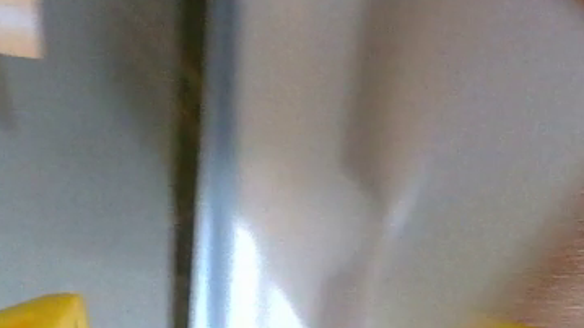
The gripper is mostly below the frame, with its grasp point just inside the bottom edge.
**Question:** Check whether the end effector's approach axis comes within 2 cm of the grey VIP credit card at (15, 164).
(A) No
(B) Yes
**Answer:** A

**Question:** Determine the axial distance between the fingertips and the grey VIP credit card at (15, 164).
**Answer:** 2.0 cm

